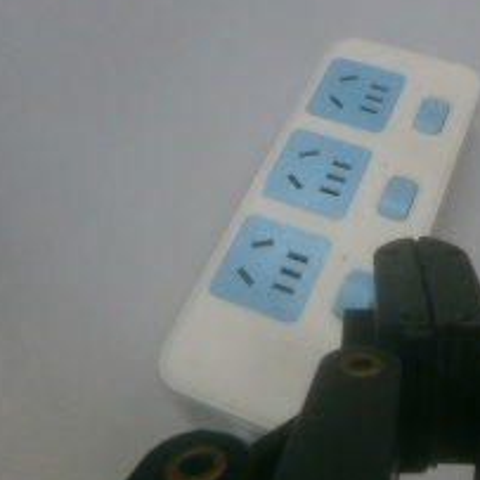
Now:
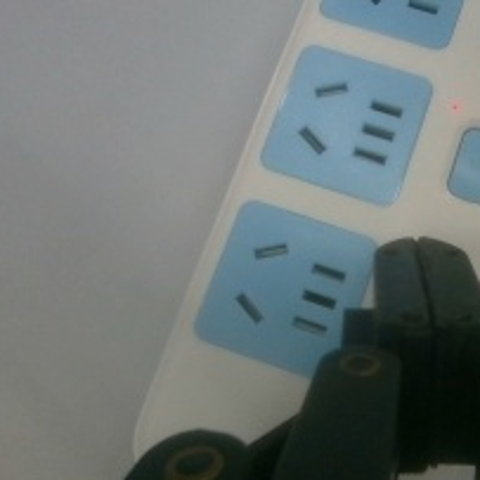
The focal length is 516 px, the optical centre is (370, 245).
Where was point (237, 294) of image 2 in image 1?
[238, 268]
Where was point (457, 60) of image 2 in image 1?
[388, 139]
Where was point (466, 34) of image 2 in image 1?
[395, 125]
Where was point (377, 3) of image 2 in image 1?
[340, 107]
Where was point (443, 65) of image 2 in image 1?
[379, 142]
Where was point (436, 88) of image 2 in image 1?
[373, 155]
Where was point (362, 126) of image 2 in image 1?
[326, 174]
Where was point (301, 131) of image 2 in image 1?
[288, 176]
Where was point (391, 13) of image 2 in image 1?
[349, 112]
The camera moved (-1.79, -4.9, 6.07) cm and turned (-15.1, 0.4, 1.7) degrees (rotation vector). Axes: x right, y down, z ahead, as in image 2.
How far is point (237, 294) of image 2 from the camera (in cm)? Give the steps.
Match in image 1: (238, 268)
Lens distortion: small
Corrected for the turn = (238, 268) rotated by (15.1, -0.4, -1.7) degrees = (230, 134)
Shift in y = 134 - 294 = -160 px
Pixels from centre = 134 - 245 = -111 px
Depth = (focal length * move down - pixels from centre * move ahead) / shift = (516 * (-4.9) - (-111) * 6.07) / (-160) = (-2528.4 - (-673.77)) / (-160) = -1854.63 / (-160) = 11.6 cm
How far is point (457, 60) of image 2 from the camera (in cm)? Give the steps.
Match in image 1: (388, 139)
Lens distortion: small
Corrected for the turn = (388, 139) rotated by (15.1, -0.4, -1.7) degrees = (380, -15)
Shift in x = 380 - 457 = -77 px
Pixels from centre = 380 - 370 = 10 px
Depth = (focal length * move right - pixels from centre * move ahead) / shift = (516 * (-1.79) - 10 * 6.07) / (-77) = (-923.64 - 60.7) / (-77) = -984.34 / (-77) = 12.8 cm
